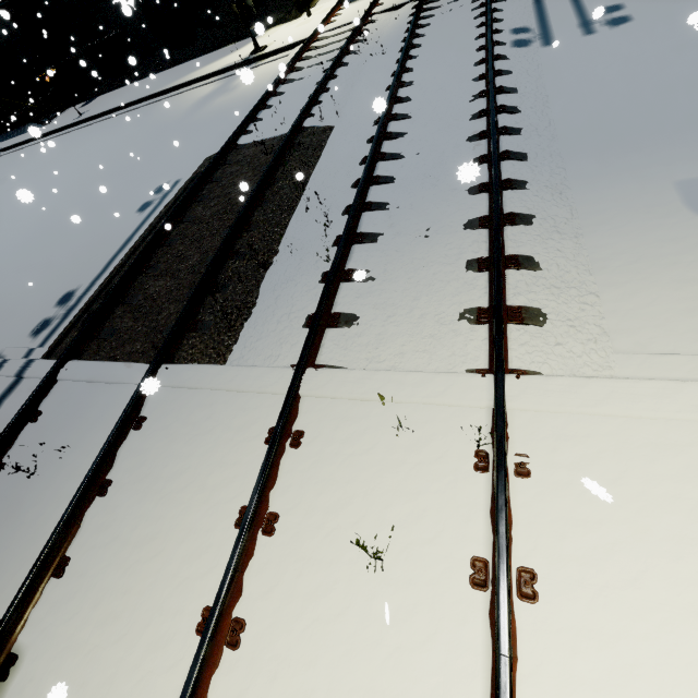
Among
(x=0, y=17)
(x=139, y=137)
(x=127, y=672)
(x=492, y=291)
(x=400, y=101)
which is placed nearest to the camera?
(x=127, y=672)

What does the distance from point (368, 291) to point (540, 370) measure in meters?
2.28

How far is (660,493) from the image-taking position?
8.06 ft

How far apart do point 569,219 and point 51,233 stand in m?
13.3

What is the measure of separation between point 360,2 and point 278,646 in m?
20.6

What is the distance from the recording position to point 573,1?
8609mm

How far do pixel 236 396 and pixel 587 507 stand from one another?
3539mm

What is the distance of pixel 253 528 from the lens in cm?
315

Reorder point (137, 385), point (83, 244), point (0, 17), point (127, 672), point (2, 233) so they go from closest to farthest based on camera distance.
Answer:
point (127, 672) < point (137, 385) < point (83, 244) < point (2, 233) < point (0, 17)

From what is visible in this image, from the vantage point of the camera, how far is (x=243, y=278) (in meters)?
5.81

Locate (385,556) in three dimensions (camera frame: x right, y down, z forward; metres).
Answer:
(0.29, 1.63, 2.74)

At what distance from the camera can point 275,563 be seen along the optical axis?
9.77 ft

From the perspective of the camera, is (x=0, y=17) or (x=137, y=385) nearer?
(x=137, y=385)

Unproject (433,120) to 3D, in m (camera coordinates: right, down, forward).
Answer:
(1.67, -4.53, 6.91)

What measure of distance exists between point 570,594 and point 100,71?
102 feet

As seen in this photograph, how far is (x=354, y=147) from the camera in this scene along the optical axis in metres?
7.21

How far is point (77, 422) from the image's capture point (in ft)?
15.7

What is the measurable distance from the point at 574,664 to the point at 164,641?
3.04 m

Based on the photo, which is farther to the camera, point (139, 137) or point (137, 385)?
point (139, 137)

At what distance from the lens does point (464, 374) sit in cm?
341

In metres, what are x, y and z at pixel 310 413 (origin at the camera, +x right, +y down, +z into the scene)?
(-0.41, 0.69, 3.73)

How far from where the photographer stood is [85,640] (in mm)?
3070

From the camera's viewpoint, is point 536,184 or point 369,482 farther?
point 536,184
